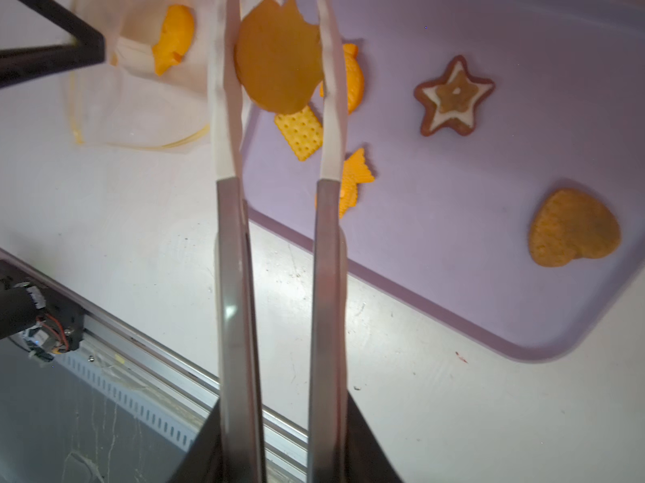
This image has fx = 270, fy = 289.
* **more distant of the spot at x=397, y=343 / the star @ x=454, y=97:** spot at x=397, y=343
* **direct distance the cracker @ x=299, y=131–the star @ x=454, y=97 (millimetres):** 123
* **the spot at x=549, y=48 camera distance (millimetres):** 213
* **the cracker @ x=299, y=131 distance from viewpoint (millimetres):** 246
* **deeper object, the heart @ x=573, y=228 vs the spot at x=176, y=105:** spot at x=176, y=105
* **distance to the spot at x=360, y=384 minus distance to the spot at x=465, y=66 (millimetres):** 71
